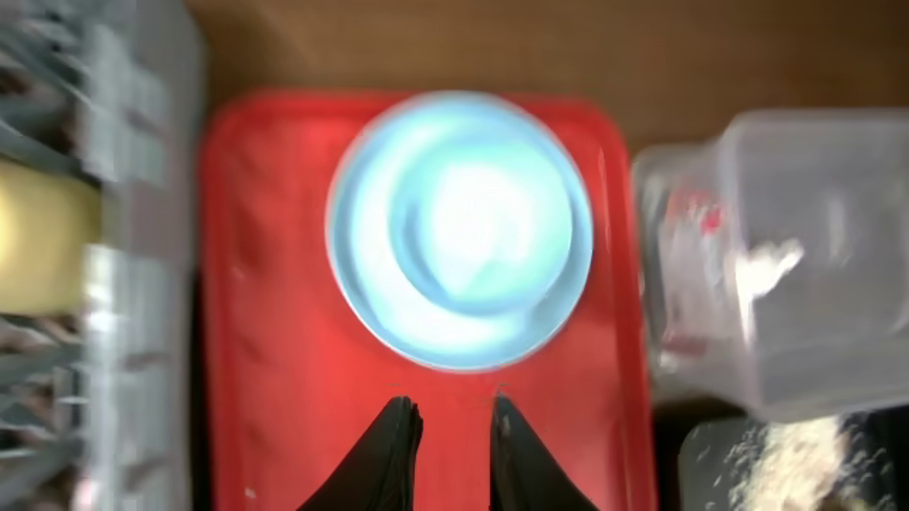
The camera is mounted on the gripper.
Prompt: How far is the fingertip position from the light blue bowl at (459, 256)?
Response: 22.1 cm in a straight line.

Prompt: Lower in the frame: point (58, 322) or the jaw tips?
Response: In the frame, the jaw tips appear lower than point (58, 322).

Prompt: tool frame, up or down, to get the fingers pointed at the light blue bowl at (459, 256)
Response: The gripper should go down.

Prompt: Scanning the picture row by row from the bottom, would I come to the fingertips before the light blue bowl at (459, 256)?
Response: Yes.

